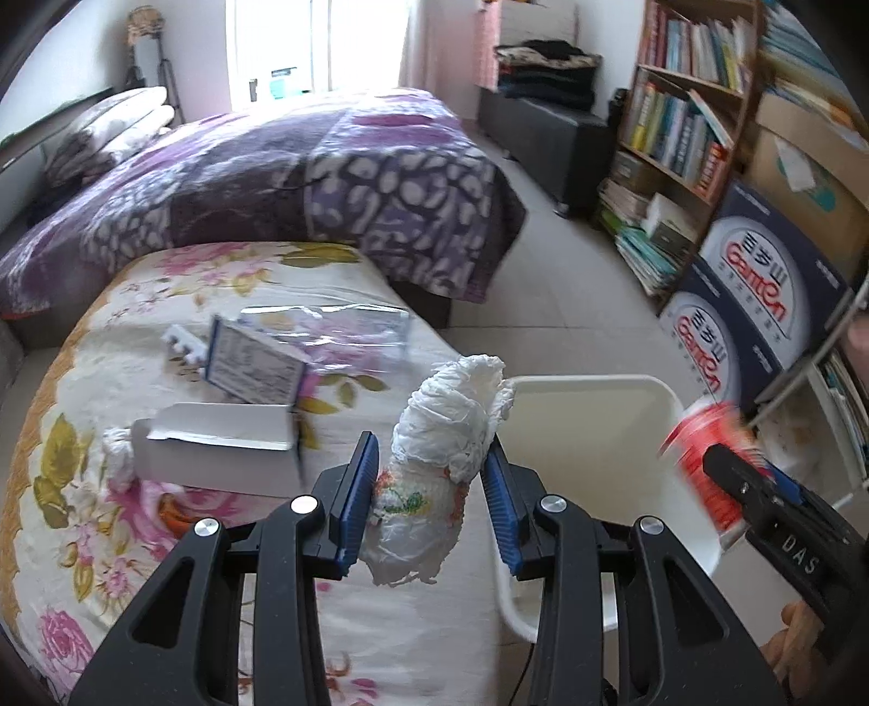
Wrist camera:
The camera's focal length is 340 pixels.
the crumpled white tissue wad at [445, 450] distance from viewpoint	3.8 in
the crumpled white tissue wad at [445, 450] real width	1.0 in
d(the crumpled white tissue wad at [445, 450], the white bin at [597, 390])	10.0 in
estimated depth of the white bin at [597, 390]	11.7 in
